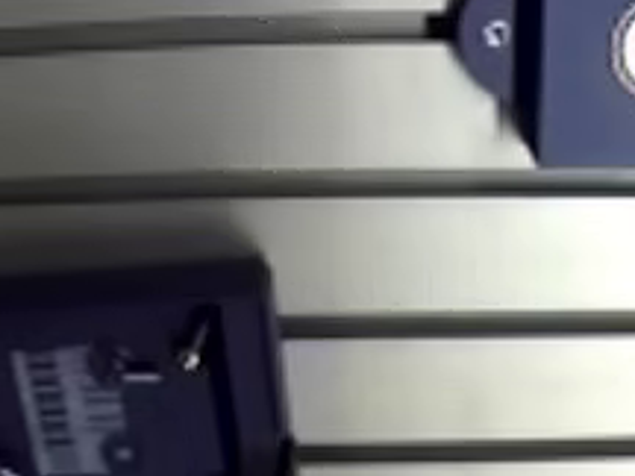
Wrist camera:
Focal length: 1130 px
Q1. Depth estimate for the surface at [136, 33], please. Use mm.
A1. 347 mm

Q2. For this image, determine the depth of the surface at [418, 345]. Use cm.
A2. 37.7 cm

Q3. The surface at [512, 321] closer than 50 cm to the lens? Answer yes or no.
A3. Yes

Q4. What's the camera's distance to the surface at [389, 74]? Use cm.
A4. 34.3 cm

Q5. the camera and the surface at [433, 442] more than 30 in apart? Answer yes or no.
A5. No

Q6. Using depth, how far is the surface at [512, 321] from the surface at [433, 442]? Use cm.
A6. 5.4 cm

